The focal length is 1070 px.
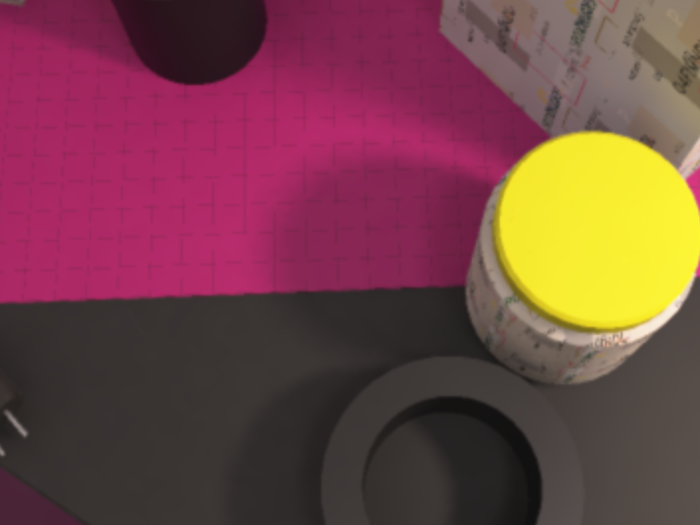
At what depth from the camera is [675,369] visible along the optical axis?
1.679 feet

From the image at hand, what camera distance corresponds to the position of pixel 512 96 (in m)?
0.549

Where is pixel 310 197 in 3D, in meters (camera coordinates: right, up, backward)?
(-0.020, 0.033, -0.541)

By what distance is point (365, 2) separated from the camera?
572mm

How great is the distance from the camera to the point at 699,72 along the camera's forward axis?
0.397m

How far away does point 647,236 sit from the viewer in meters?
0.415

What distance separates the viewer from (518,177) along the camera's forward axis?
1.391 feet

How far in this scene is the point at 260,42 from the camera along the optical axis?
563 millimetres

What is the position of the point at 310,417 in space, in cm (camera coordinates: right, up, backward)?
(-1.9, -7.3, -51.1)

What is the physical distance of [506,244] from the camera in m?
0.416

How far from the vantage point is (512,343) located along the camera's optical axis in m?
0.467
